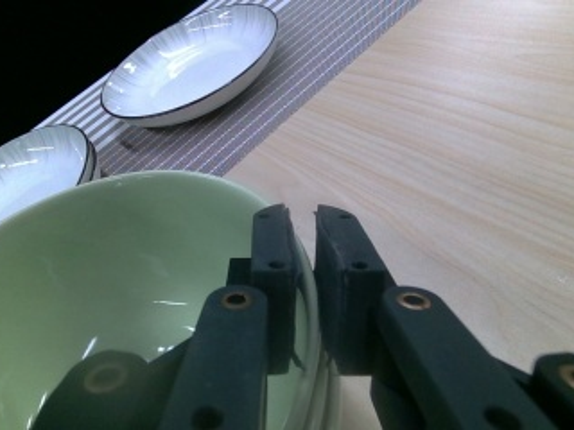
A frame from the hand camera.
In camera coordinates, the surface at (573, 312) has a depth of 6.4 inches.
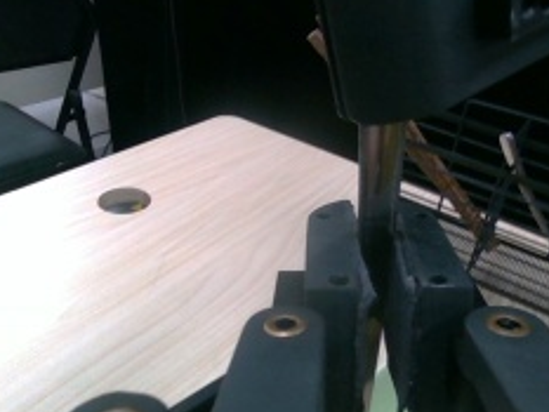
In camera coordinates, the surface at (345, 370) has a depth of 3.1 inches.
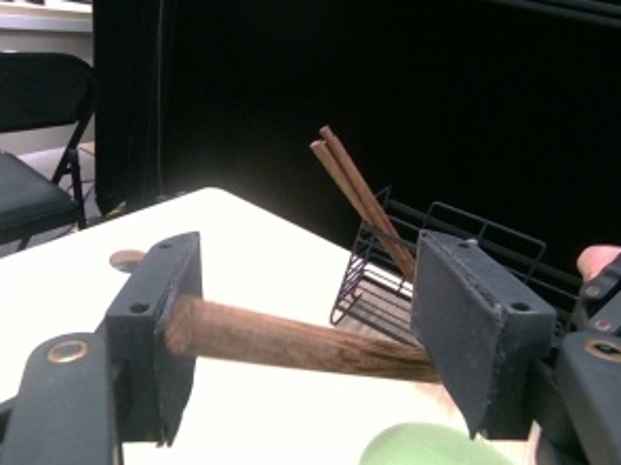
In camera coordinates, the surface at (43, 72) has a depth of 32.7 inches.
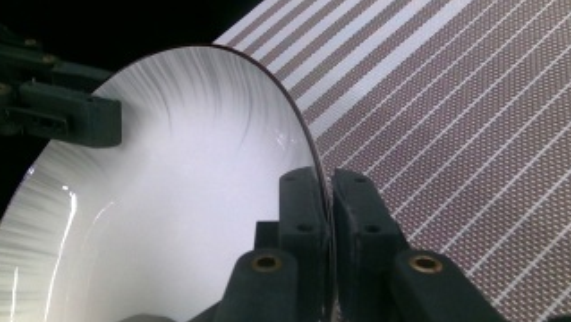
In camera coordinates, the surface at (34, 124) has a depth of 6.7 inches.
